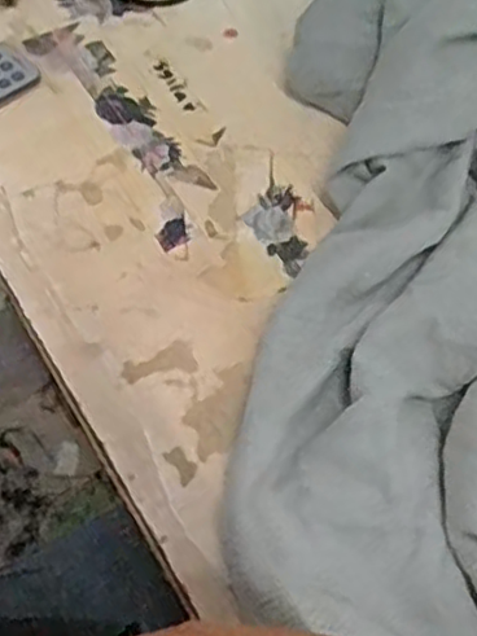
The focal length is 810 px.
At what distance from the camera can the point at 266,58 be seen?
510 mm

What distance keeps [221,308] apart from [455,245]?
12.7 cm

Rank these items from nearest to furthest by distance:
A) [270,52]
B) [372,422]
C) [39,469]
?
[372,422] → [270,52] → [39,469]

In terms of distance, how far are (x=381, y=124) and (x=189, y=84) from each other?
0.426 ft

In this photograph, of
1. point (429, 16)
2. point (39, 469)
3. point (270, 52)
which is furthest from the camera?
point (39, 469)

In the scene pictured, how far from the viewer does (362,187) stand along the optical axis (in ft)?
1.396

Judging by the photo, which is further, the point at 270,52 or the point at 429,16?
the point at 270,52

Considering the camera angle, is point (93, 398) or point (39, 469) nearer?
point (93, 398)

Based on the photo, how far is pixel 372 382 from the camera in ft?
1.170

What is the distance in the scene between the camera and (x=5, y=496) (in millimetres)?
1075

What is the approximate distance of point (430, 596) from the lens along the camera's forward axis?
335 mm

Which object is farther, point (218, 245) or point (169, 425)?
point (218, 245)

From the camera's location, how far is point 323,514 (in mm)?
342

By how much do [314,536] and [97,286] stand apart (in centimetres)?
16.6

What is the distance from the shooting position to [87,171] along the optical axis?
0.446 m

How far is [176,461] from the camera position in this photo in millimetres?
368

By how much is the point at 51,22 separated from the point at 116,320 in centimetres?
21.5

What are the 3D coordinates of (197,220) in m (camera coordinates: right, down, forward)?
(-0.022, -0.053, 0.437)

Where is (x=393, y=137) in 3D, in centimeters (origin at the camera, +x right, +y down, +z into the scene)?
(8.0, -9.3, 41.9)

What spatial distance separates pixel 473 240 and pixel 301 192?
98 millimetres

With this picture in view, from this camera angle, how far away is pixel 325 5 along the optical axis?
0.459 metres

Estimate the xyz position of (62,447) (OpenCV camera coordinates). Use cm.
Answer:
(-24.5, 18.1, 112.1)

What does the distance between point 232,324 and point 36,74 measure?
0.200m
